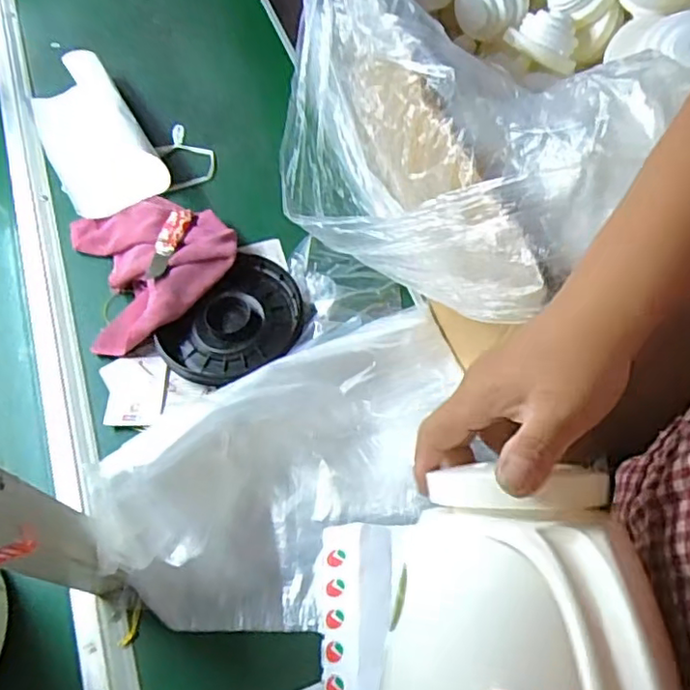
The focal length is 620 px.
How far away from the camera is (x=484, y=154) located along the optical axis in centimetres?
47.0

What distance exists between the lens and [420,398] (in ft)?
1.786

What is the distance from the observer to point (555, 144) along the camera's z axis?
1.454ft

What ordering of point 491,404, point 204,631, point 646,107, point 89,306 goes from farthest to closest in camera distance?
1. point 89,306
2. point 204,631
3. point 646,107
4. point 491,404

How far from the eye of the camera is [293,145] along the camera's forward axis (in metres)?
0.657

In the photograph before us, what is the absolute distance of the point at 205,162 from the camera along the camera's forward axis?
2.394 feet

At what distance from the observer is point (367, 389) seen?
558 mm

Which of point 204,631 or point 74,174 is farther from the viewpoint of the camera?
point 74,174

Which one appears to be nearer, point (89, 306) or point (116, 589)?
point (116, 589)

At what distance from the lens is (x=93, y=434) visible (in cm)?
55.1

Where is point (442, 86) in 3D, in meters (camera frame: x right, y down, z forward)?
(0.081, -0.215, 0.513)

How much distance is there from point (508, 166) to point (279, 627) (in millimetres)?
396

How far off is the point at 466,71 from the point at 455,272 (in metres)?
0.175

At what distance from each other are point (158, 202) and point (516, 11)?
0.464 m

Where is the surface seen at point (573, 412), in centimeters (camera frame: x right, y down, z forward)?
(10.4, 3.1, 28.0)

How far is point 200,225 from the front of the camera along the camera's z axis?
2.149ft

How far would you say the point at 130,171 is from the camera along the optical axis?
68.5 cm

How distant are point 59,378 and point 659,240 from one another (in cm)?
52.4

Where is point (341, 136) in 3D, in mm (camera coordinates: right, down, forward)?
(-4, -226, 666)

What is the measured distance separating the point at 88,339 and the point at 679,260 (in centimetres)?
52.2

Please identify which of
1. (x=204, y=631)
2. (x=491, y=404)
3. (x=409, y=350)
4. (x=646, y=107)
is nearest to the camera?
(x=491, y=404)

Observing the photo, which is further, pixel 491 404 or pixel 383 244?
pixel 383 244

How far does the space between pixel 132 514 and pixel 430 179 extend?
35.3 cm
